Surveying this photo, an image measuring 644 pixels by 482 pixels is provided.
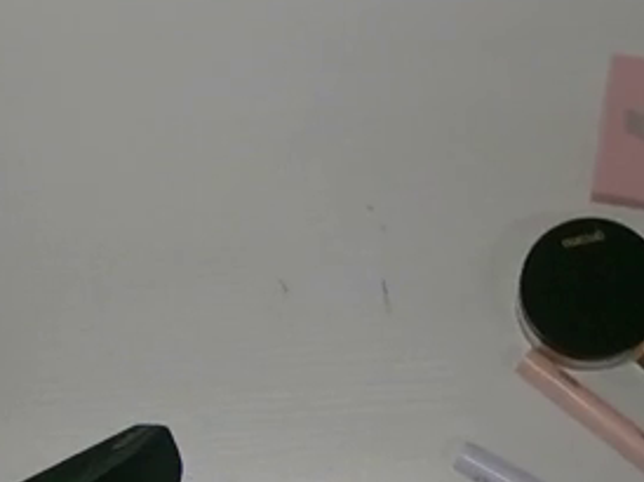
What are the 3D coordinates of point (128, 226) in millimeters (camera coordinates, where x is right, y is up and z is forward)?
(-87, 5, 444)

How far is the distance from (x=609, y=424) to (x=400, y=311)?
0.10m

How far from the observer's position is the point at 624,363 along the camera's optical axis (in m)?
0.39

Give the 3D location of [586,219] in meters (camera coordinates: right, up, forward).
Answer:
(0.113, 0.009, 0.388)

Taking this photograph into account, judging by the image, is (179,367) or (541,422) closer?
(541,422)

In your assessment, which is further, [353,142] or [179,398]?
[353,142]

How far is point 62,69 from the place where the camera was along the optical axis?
0.48m

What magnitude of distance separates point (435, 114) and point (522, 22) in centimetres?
6.5

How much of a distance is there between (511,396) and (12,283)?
231 mm

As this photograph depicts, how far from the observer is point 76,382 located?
421mm

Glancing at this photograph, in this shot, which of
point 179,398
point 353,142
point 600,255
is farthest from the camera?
point 353,142

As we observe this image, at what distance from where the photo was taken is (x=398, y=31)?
462 mm

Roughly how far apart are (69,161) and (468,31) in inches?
7.86

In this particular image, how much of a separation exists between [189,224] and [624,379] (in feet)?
0.69

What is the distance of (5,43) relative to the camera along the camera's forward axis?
0.49 metres

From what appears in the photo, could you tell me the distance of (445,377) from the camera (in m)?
0.40

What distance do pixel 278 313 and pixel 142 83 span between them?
13.5cm

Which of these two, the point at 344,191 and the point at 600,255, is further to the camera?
the point at 344,191

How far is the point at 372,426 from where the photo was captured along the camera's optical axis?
1.296 ft

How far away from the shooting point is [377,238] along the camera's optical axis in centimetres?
42.6

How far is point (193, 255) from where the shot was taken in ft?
1.43

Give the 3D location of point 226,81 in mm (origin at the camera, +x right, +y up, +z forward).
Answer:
(-44, 75, 465)

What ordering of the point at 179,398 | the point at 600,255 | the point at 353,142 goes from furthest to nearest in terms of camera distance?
the point at 353,142 → the point at 179,398 → the point at 600,255
